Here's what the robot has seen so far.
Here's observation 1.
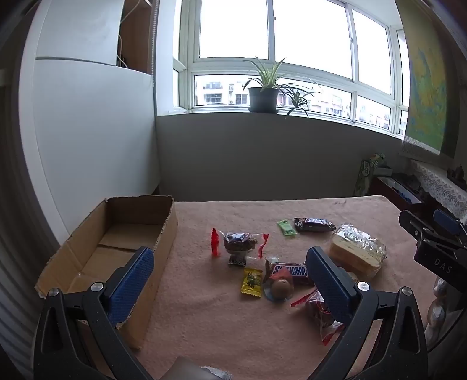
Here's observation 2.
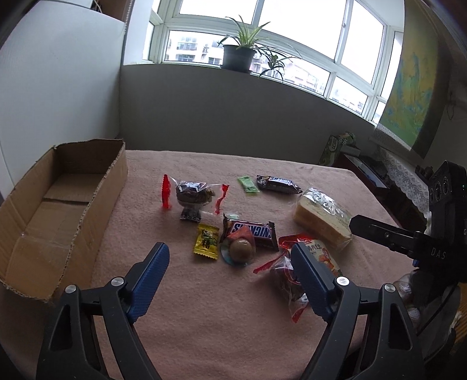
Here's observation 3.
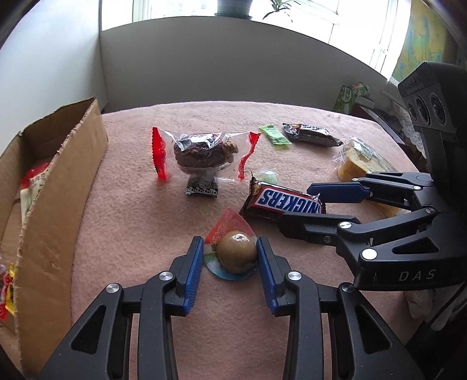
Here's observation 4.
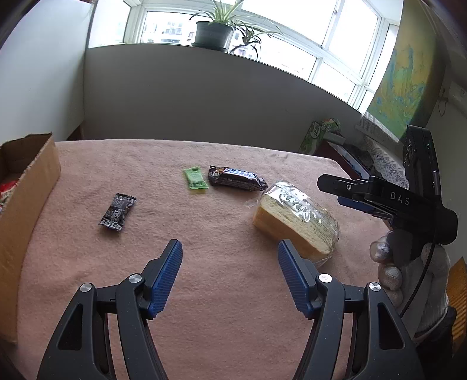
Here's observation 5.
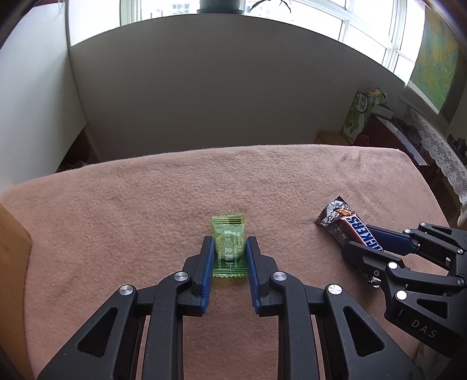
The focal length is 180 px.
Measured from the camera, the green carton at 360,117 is 62.2 centimeters away.
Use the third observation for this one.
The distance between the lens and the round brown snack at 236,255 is 10.6 centimeters.
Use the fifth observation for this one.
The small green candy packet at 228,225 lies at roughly 13.0 centimeters from the camera.
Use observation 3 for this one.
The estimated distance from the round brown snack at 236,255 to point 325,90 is 96.3 centimeters.
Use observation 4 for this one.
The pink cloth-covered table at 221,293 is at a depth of 14.4 centimeters.
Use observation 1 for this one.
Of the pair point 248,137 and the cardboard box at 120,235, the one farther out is point 248,137.
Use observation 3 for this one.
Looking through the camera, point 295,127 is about 23.6 centimeters away.
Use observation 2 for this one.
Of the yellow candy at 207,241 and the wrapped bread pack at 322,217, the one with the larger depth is the wrapped bread pack.
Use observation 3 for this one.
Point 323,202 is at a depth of 15.3 centimeters.
